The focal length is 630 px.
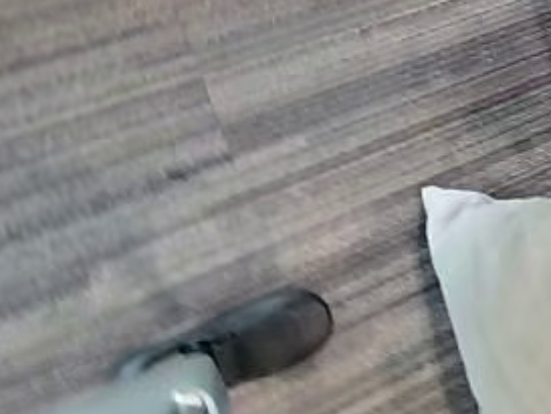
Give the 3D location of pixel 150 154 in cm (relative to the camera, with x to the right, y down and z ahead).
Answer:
(-10.8, -4.8, 58.3)

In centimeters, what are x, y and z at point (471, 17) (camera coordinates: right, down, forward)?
(19.9, -19.5, 61.1)

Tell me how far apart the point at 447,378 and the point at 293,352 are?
0.470ft

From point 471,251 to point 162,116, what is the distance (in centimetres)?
29.9

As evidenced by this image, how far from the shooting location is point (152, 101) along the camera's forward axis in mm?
585

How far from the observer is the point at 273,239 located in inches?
22.91

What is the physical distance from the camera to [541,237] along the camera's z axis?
19.32 inches

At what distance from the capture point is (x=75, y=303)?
0.573 m

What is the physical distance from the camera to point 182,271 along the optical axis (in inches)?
22.74

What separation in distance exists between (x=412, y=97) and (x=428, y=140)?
0.045 meters

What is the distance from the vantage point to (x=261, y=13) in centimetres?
59.7

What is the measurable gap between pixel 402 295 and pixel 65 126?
334 millimetres

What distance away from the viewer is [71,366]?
1.866 feet

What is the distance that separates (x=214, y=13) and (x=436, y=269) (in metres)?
0.316

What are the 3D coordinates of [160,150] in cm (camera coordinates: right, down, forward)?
(-9.9, -5.2, 58.3)

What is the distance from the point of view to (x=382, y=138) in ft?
1.958

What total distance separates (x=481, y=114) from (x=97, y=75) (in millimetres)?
360

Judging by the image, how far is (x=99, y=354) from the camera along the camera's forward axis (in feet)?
1.871
